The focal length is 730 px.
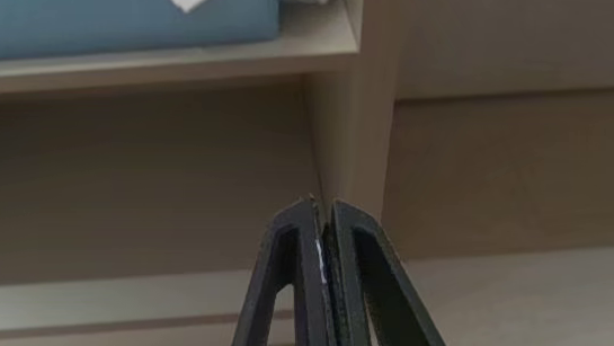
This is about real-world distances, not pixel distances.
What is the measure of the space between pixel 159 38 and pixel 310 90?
47.1cm

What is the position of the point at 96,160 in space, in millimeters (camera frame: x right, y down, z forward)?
(-318, -19, 1098)

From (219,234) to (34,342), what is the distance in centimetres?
27.6

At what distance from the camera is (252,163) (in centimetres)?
109.7

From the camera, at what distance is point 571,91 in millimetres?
1365

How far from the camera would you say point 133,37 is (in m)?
0.670

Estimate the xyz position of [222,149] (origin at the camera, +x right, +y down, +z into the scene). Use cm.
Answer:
(-13.0, -3.5, 112.4)

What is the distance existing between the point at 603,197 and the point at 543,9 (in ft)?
1.079

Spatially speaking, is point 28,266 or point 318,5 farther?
point 28,266

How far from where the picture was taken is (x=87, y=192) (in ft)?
3.432

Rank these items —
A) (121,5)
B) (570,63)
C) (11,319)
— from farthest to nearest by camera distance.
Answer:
(570,63), (11,319), (121,5)

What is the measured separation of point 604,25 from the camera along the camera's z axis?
1.292m

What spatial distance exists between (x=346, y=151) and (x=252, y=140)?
1.250ft

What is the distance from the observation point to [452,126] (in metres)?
1.285

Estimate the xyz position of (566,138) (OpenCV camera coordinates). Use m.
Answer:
(0.428, -0.055, 1.264)

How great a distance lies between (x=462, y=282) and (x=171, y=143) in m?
0.479

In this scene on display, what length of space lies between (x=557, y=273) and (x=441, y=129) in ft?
1.128

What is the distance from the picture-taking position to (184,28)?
669 mm

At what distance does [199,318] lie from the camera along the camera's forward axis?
0.884 m

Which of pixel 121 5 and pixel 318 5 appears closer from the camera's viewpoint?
pixel 121 5

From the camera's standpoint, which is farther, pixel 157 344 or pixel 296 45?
pixel 157 344

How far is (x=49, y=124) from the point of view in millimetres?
1163

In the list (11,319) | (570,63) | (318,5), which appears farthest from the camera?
(570,63)
